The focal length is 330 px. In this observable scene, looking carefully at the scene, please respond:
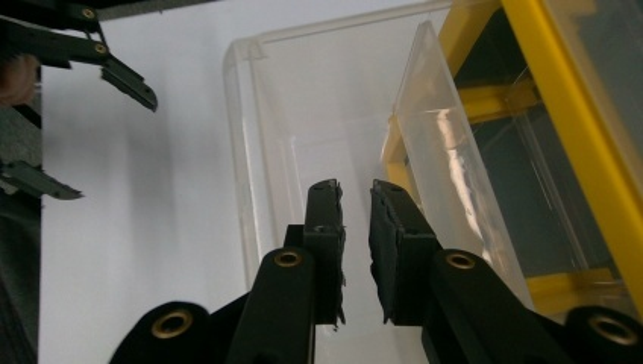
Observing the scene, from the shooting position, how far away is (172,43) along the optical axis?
36.8cm

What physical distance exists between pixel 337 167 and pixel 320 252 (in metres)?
0.246

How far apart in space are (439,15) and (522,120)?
101 millimetres

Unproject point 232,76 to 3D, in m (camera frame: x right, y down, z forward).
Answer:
(-0.032, -0.038, 0.120)

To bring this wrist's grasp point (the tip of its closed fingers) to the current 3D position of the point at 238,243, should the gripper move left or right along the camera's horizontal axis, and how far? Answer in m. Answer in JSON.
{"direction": "left", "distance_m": 0.083}

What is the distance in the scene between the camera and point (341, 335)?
0.273m

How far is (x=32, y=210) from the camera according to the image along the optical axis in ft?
1.128

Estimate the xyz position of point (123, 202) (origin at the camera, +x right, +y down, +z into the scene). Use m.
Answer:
(-0.188, 0.020, 0.312)

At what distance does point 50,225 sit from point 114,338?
0.124m

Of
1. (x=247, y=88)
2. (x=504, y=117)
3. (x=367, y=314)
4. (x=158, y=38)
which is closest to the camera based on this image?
(x=247, y=88)

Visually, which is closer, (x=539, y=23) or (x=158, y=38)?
(x=539, y=23)

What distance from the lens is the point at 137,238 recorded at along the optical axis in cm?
30.1

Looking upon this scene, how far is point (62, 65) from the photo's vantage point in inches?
8.73

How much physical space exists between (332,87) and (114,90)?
29.5 cm

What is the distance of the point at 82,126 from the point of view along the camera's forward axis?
0.337m

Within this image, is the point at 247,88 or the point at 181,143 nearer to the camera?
the point at 247,88

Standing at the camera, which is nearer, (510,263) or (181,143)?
(510,263)

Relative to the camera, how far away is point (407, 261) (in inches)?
2.77

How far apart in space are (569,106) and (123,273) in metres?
0.333

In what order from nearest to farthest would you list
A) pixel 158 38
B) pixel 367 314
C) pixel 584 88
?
pixel 584 88 → pixel 367 314 → pixel 158 38

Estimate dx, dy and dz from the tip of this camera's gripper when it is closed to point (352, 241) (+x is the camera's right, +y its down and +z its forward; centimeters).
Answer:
(1.9, 4.7, 18.4)

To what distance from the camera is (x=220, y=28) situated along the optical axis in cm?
37.3

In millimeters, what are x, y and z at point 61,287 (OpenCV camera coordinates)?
(-229, 93, 288)

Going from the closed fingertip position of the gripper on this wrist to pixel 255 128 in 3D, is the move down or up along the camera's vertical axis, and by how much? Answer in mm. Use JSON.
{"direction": "up", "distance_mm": 25}

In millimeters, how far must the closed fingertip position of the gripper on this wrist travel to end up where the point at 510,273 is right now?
55

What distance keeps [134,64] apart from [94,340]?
10.85 inches

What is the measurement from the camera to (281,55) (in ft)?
0.441
